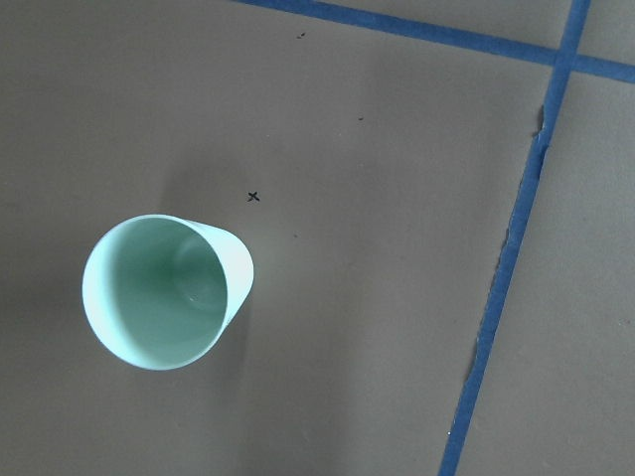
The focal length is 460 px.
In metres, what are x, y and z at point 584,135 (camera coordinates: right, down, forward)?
(0.159, -0.061, 0.273)

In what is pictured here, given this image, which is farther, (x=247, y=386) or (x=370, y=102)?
(x=247, y=386)

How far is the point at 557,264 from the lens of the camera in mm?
279

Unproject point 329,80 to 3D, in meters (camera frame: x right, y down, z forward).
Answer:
(0.007, -0.099, 0.289)

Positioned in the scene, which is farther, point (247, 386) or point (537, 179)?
point (247, 386)

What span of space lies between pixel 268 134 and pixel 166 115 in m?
0.070

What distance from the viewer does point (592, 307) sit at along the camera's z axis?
0.914ft

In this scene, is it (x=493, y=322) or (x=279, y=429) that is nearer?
(x=493, y=322)

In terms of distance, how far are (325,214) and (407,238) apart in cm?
5.4

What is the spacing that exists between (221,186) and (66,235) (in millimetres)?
115

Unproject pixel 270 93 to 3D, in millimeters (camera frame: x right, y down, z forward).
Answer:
(-30, -92, 293)

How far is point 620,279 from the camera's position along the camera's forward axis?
0.904 ft

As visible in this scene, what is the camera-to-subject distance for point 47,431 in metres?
0.328

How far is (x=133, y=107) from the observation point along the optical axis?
305 mm

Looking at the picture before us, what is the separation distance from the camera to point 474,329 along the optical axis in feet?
0.945

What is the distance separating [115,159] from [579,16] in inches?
11.92

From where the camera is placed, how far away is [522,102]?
0.276m

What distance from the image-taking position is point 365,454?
302 mm

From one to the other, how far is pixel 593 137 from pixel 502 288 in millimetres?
105

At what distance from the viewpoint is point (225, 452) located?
0.313 m

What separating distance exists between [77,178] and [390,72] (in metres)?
0.220
